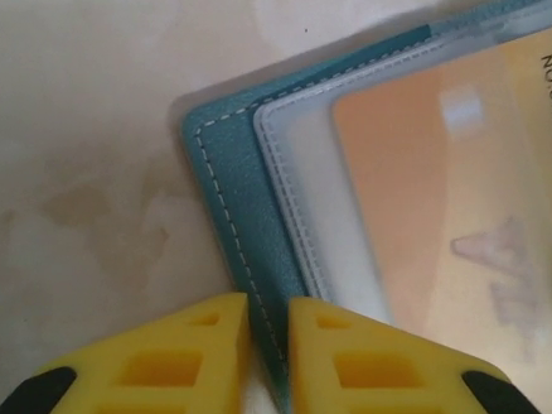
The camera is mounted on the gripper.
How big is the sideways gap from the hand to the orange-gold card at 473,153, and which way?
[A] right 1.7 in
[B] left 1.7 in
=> A
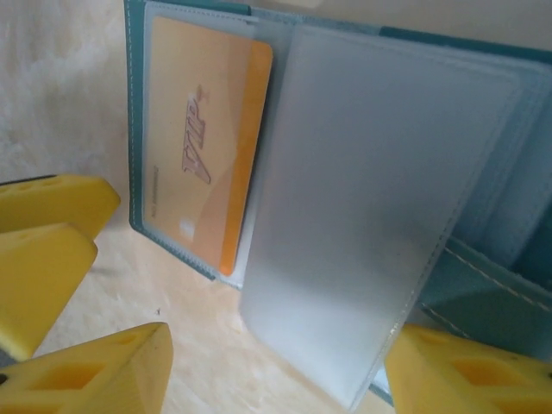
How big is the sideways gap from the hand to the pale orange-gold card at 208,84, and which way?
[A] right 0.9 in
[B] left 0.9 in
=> B
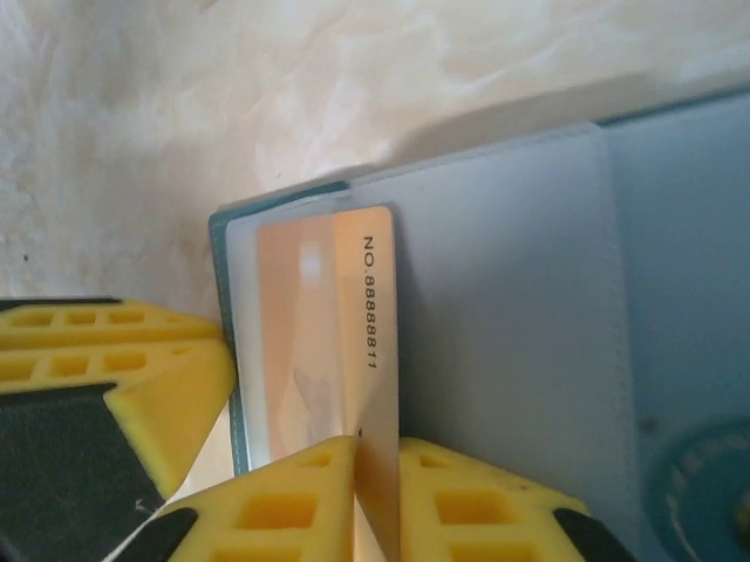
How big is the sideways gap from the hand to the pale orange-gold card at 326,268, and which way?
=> left 0.5 in
